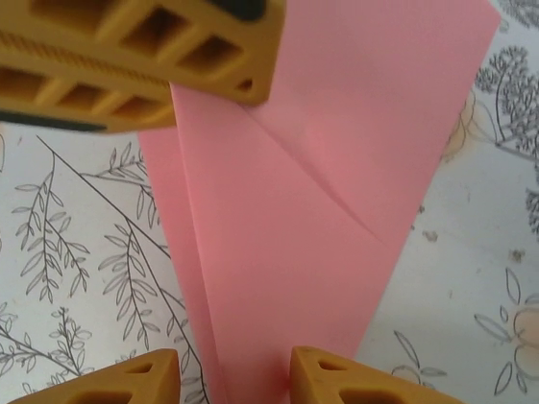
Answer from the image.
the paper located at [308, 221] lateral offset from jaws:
right 0.9 inches
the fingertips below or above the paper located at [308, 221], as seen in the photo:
below
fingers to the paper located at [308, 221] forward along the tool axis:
1.2 inches
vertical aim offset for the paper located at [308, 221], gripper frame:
up 1.0 inches
